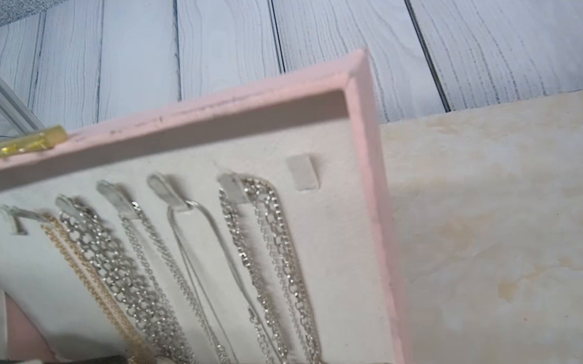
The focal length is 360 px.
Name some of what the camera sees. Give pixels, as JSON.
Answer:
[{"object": "jewelry chain", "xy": [129, 281]}]

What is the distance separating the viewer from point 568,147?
14.10 inches

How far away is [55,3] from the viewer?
2.048ft

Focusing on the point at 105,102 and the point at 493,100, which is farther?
the point at 105,102

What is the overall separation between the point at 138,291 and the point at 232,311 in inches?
1.92

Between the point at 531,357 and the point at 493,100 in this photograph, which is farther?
the point at 493,100

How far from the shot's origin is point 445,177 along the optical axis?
388mm

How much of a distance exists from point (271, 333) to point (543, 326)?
209 millimetres

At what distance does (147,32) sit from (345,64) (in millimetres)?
557

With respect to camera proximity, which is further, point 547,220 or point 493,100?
point 493,100

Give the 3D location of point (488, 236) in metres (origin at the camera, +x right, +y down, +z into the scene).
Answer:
(0.181, 0.047, 0.315)

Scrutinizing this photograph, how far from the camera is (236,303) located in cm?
17.2

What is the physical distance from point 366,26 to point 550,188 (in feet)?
0.907

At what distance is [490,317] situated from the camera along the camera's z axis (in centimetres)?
26.1

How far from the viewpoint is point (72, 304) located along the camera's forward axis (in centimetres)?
19.4

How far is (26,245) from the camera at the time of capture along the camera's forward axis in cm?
18.1

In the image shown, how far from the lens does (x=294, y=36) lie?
0.508m

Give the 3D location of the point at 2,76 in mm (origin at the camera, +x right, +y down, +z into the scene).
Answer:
(-522, -171, 710)
